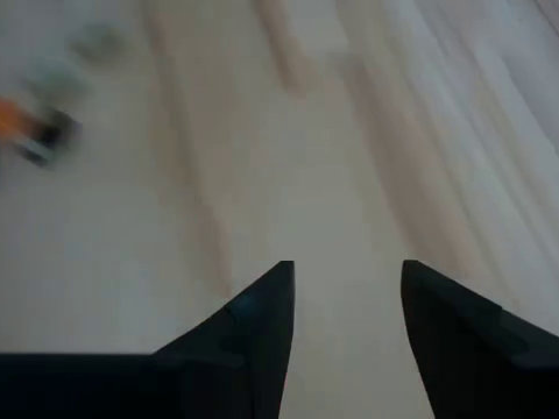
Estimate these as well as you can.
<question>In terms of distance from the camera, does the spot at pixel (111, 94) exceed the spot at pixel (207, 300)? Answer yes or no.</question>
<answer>Yes.</answer>
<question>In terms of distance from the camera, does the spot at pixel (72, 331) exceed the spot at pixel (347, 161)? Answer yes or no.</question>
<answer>No.</answer>
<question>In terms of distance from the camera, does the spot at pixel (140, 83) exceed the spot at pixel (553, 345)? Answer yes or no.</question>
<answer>Yes.</answer>
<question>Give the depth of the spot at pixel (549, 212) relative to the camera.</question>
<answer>Its depth is about 9.8 inches.</answer>
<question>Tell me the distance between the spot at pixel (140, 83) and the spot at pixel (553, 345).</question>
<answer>About 10.3 inches apart.</answer>
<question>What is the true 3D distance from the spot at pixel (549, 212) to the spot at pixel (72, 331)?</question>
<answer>Somewhere around 11.9 inches.</answer>
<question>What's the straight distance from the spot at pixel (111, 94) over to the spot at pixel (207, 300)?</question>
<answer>Best guess: 5.8 inches.</answer>
